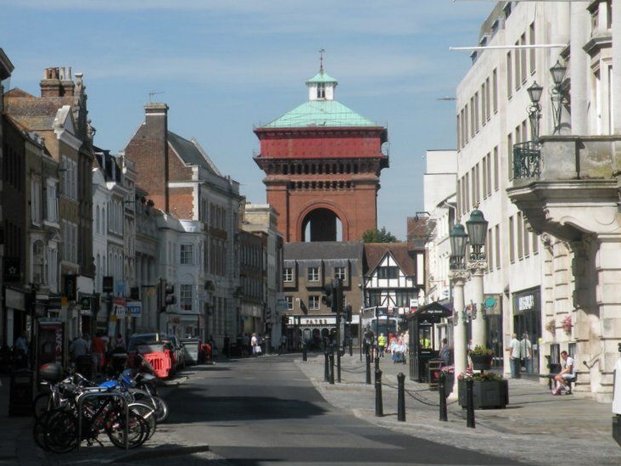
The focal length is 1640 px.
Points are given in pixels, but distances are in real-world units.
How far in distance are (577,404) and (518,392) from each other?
7247 mm

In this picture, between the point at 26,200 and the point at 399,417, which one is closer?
the point at 399,417

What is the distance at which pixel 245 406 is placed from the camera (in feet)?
120

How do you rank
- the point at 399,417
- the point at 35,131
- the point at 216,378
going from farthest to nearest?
the point at 35,131
the point at 216,378
the point at 399,417

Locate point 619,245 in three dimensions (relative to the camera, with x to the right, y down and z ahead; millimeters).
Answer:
(6705, 276, 35378)

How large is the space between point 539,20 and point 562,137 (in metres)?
15.9

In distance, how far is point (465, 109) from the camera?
70.0m

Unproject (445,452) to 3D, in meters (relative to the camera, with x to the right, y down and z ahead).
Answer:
(1.87, 3.04, 22.57)

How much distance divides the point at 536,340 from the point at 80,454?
31.2 metres

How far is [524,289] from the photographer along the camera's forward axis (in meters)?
54.0

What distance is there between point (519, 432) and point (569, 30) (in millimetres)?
18671

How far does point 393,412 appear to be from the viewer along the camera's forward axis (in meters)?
34.5

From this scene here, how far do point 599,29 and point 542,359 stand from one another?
1404cm

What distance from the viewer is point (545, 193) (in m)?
34.3

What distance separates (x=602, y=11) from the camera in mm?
36786

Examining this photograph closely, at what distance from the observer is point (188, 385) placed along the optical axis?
49463 millimetres

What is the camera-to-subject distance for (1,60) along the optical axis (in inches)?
2483

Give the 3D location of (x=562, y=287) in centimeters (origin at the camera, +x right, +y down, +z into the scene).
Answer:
(633, 137, 4107)

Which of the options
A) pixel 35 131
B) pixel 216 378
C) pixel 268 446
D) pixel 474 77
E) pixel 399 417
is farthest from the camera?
pixel 35 131

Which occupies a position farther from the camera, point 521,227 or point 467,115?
point 467,115

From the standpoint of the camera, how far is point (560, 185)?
113 feet

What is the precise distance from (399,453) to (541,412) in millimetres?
10754

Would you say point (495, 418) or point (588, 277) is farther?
point (588, 277)
